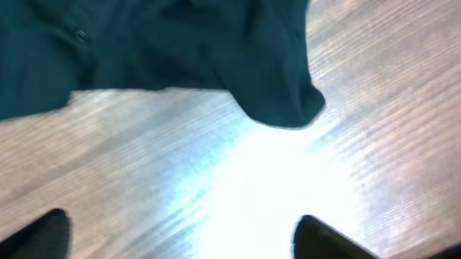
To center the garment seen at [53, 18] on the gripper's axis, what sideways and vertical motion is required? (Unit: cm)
10.6 cm to the left, 3.2 cm up

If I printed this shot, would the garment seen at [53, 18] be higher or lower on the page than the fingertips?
Higher

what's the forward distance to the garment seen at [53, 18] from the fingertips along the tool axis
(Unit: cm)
Roughly 19.0 cm

